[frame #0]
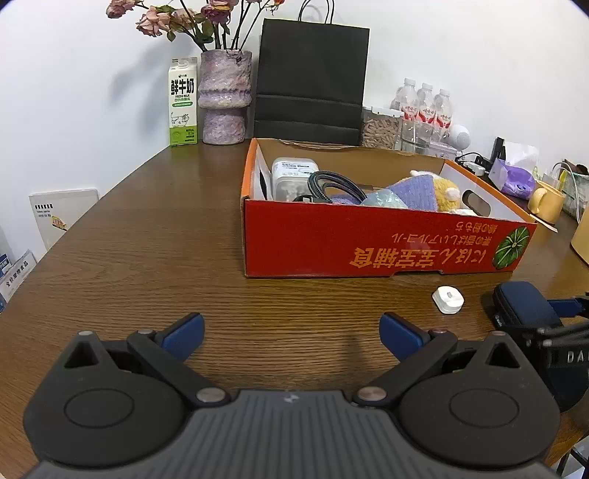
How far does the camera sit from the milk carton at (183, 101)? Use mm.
569 mm.
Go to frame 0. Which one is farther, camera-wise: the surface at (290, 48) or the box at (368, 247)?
The surface at (290, 48).
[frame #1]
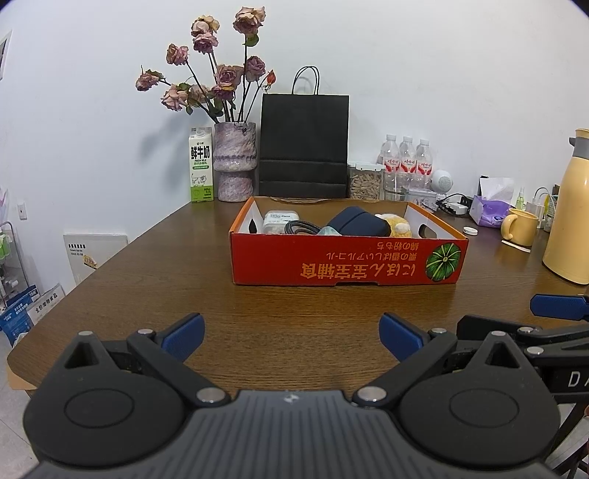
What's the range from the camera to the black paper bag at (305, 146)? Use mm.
744 mm.
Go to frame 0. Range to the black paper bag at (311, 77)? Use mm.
549 mm.
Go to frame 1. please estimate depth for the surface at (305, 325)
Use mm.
279 mm.
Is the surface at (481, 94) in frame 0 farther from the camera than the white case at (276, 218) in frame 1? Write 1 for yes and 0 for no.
1
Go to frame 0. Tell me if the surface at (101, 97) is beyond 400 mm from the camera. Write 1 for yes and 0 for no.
1
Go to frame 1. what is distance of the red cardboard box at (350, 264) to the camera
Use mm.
336 mm.
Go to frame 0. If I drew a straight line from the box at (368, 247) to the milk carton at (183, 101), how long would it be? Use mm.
604 mm.
